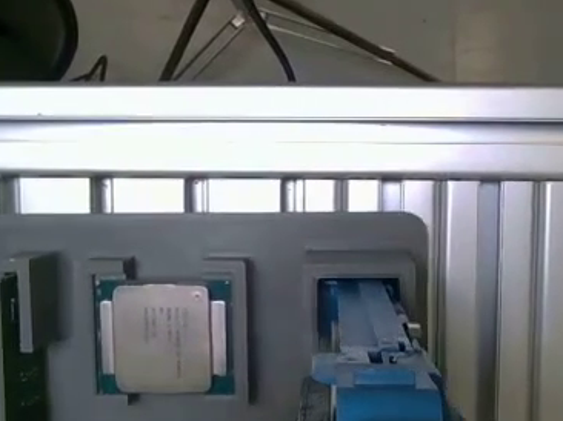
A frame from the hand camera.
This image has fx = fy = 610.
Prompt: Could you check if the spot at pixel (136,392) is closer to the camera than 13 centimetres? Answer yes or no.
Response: no

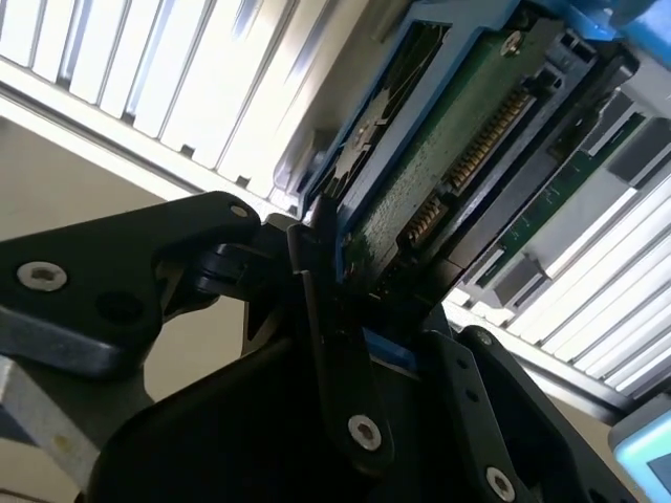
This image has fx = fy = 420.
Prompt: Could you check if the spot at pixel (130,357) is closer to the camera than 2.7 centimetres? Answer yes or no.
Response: no

